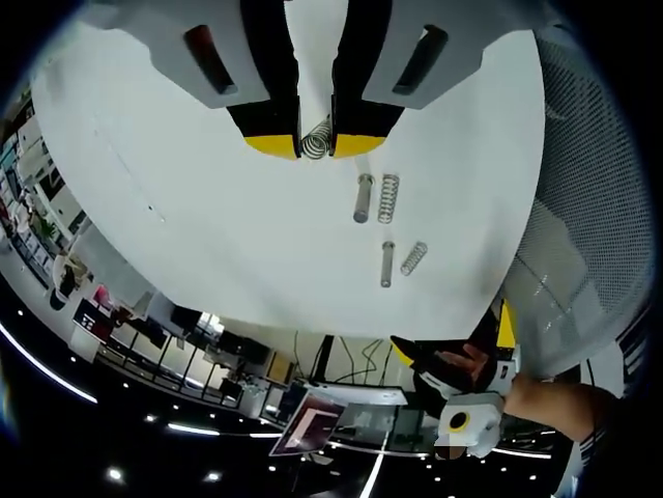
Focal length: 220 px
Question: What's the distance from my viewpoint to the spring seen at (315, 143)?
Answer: Approximately 0.118 metres

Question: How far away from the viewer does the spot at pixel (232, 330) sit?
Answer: Approximately 4.482 metres

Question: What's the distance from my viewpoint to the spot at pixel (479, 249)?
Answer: Approximately 0.226 metres

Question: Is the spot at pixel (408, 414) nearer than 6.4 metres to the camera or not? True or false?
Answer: True

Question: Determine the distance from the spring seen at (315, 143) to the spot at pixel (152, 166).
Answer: Approximately 0.297 metres

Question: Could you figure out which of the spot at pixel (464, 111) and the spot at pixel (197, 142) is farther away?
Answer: The spot at pixel (197, 142)

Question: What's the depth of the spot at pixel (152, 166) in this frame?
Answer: Approximately 0.246 metres

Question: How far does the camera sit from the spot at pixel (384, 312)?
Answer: Approximately 0.410 metres

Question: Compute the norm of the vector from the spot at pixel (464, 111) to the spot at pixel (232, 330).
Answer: Approximately 5.200 metres

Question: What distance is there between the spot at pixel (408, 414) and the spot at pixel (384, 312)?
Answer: Approximately 5.706 metres

